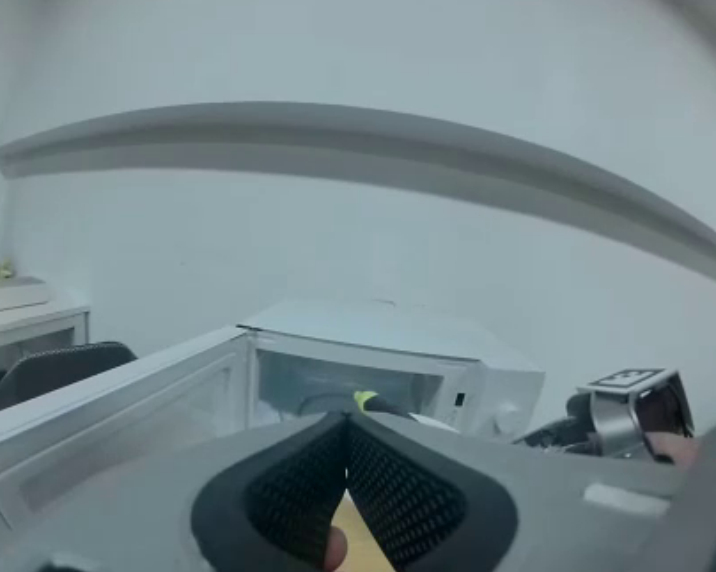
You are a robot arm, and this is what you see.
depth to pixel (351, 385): 63.2 cm
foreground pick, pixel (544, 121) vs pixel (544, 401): Pixel (544, 121)
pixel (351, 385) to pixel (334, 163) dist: 64.3 cm
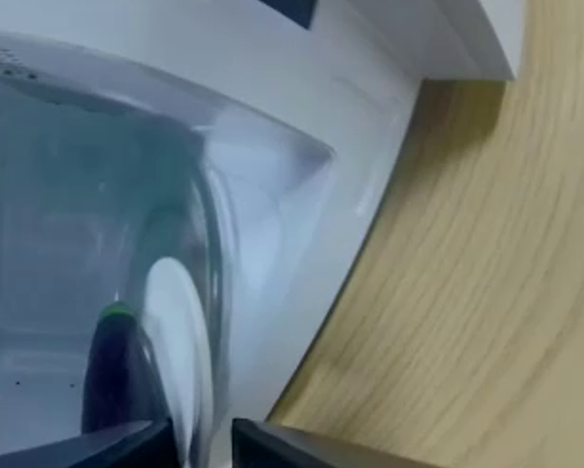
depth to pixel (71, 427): 18.7 cm
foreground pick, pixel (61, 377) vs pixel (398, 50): Pixel (398, 50)
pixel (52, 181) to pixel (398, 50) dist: 29.7 cm
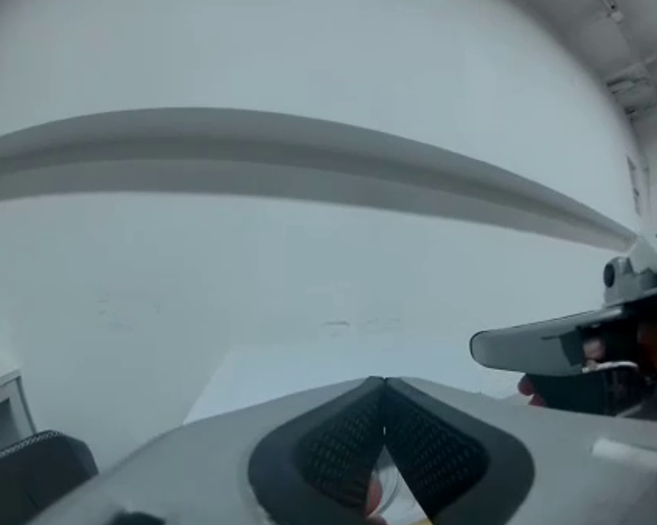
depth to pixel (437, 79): 58.7 cm
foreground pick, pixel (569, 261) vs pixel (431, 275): Pixel (431, 275)
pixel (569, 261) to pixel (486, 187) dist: 88.3 cm
